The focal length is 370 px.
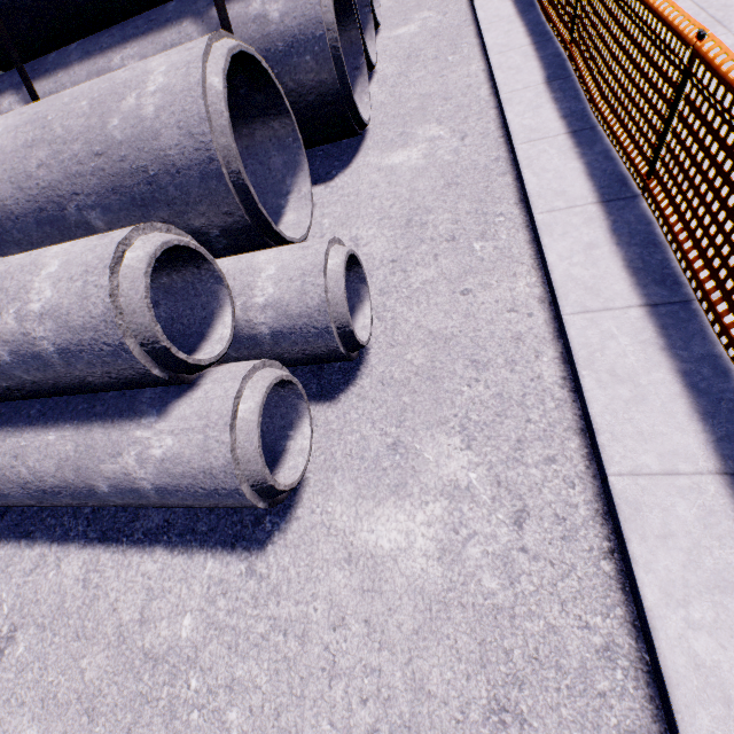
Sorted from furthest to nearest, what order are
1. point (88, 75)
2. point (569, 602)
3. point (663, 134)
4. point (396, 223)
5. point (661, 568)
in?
point (88, 75) → point (396, 223) → point (663, 134) → point (569, 602) → point (661, 568)

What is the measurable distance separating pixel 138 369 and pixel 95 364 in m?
0.26

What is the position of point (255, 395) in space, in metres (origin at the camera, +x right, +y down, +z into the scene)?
(-0.72, 0.18, 2.38)

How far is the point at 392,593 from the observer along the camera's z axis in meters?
2.34

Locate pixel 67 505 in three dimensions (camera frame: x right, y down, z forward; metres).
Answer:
(-2.33, 1.07, 2.85)

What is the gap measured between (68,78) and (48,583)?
6.30 meters

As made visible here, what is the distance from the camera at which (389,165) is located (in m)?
4.96

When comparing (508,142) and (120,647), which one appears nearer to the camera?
(120,647)

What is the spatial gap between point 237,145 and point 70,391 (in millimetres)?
3784

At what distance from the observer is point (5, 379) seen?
242 centimetres

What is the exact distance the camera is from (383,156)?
5121 mm

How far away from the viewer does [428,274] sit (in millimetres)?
3707

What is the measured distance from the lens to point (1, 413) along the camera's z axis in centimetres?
285

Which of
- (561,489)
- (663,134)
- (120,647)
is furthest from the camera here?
(663,134)

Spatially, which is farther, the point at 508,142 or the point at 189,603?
the point at 508,142

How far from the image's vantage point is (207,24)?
448 centimetres

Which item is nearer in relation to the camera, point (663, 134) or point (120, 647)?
point (120, 647)

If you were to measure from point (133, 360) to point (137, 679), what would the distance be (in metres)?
2.19

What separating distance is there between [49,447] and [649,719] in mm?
3857

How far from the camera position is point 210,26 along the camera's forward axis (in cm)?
448

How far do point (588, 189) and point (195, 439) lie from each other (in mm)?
4039

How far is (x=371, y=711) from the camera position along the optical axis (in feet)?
6.77

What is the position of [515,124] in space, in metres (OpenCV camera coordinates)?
(1.78, -2.91, 4.41)
